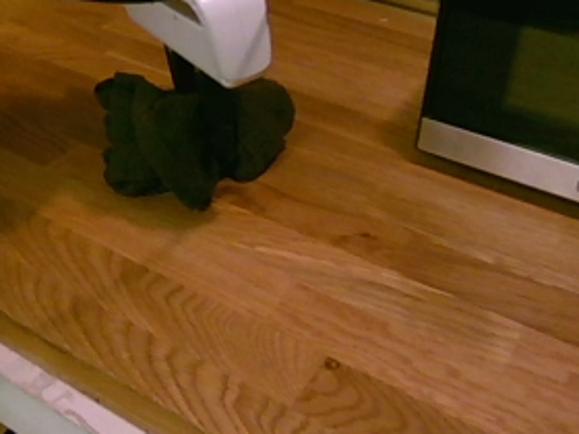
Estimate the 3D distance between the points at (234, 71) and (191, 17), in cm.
6.0
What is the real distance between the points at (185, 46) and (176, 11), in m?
0.027
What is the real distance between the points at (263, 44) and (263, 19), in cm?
1.7
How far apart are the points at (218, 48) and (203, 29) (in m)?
0.028
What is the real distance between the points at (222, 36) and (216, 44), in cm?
0.8
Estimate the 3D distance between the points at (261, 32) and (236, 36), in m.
0.018
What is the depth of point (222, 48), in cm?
53.6
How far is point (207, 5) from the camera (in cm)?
52.8
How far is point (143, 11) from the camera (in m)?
0.673
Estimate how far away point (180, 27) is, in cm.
60.1
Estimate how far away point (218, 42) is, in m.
0.535
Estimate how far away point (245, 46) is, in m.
0.541
